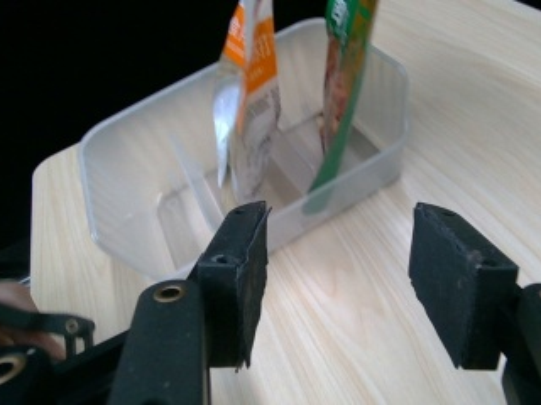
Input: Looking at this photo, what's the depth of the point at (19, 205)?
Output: around 102.6 cm
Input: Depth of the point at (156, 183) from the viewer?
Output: around 36.3 cm
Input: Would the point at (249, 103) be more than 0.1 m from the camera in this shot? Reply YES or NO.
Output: YES
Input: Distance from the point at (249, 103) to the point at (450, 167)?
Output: around 18.0 cm
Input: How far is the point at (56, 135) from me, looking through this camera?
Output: around 92.1 cm
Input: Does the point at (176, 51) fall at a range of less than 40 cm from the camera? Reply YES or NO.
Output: NO
